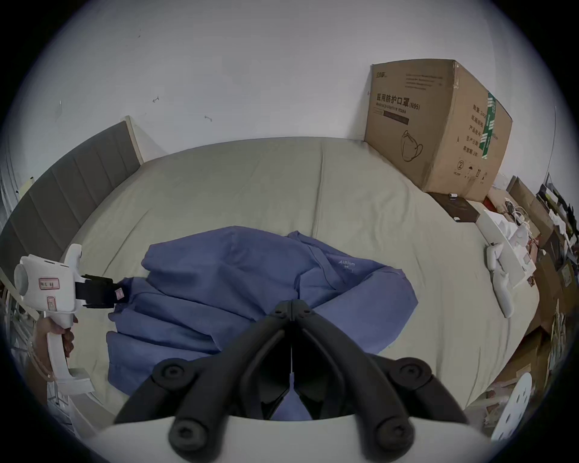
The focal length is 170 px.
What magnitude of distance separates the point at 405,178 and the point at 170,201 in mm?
814

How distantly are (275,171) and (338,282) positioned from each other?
1.349ft

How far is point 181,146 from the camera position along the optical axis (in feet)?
2.83

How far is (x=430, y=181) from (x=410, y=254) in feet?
1.22

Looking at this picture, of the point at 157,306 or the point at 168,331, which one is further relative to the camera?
the point at 157,306

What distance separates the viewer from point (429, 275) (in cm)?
24.8

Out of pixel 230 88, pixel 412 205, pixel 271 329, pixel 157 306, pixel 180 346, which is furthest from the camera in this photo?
pixel 230 88

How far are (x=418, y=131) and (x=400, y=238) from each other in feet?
1.53

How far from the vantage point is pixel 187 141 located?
0.84 metres

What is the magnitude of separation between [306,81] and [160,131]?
3.030 ft

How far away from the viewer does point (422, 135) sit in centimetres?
42.7

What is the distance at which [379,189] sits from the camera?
17.87 inches

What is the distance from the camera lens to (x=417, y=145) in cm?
46.6

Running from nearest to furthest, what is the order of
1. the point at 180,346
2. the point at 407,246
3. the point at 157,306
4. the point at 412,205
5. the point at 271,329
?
1. the point at 271,329
2. the point at 180,346
3. the point at 157,306
4. the point at 407,246
5. the point at 412,205

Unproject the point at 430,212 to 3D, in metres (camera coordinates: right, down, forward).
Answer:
(0.408, -0.055, 0.385)

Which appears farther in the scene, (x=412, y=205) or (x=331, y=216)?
(x=412, y=205)

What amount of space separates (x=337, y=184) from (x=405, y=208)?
0.20m

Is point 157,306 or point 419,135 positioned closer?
point 157,306

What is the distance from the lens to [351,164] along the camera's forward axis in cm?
58.1

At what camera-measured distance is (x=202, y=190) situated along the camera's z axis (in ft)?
1.52

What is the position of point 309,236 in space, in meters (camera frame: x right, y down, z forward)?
(0.038, 0.009, 0.321)

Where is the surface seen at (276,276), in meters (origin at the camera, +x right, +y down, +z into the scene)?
(-0.018, 0.065, 0.243)

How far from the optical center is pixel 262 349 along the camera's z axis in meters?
0.06
